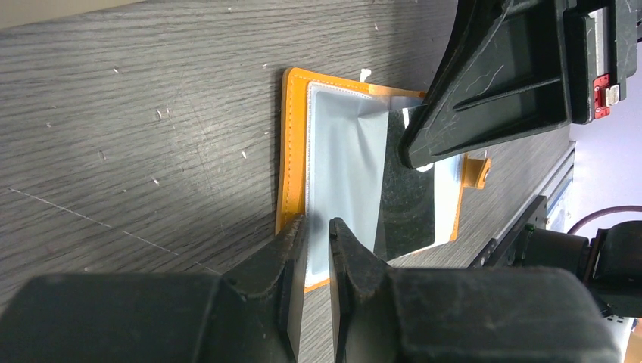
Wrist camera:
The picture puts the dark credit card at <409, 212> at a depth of 7.9 inches.
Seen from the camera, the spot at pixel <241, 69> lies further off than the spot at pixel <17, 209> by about 1.5 inches.
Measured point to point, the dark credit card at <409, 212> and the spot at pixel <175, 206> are 5.3 inches apart.
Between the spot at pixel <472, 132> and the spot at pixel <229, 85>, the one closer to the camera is the spot at pixel <229, 85>.
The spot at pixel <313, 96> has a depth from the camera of 5.7 inches.
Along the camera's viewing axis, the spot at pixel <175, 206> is 4.5 inches out.
